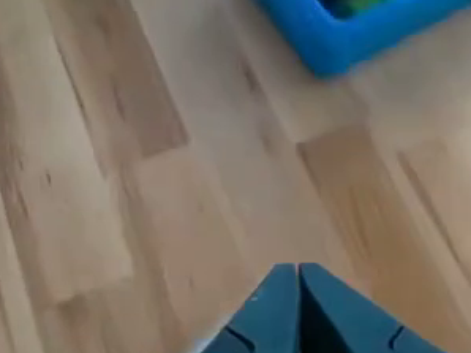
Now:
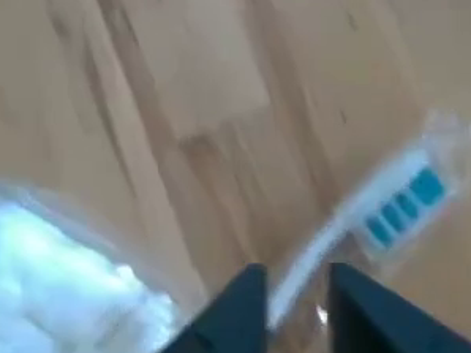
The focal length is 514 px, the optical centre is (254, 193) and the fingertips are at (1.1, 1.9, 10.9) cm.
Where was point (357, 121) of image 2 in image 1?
[203, 286]
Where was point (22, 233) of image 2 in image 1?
out of view
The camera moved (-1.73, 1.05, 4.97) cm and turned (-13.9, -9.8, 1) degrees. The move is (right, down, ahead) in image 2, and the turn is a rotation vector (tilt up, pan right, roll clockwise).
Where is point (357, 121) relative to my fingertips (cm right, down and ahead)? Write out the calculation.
Same point in image 1: (203, 286)
Lens distortion: small
With the camera's turn undone = (203, 286) rotated by (13.9, 9.8, -1) degrees = (292, 160)
Parallax in x = 292 - 357 = -65 px
Pixels from centre = 292 - 254 = 38 px
Depth = (focal length * move right - pixels from centre * move ahead) / parallax = (514 * (-1.73) - 38 * 4.97) / (-65) = (-889.22 - 188.86) / (-65) = -1078.08 / (-65) = 16.6 cm
Right of the camera = (x - centre x) * depth / focal length = (357 - 254) * 16.6 / 514 = 3.3 cm
Down from the camera = (y - centre y) * depth / focal length = (121 - 193) * 16.6 / 514 = -2.3 cm
Offset = (right, down, depth) - fingertips = (3.3, -2.3, 16.6) - (1.1, 1.9, 10.9) = (2.2, -4.2, 5.7) cm
Between the fingers? no
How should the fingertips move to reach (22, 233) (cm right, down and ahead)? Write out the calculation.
Same point in image 1: out of view, so can't triangulate
Depth: about 15.5 cm
Right of the camera = (x - centre x) * depth / focal length = (22 - 254) * 15.5 / 514 = -7.0 cm
Down from the camera = (y - centre y) * depth / focal length = (233 - 193) * 15.5 / 514 = 1.2 cm
Offset = (right, down, depth) - fingertips = (-7.0, 1.2, 15.5) - (1.1, 1.9, 10.9) = (-8.1, -0.7, 4.6) cm
Between the fingers? no
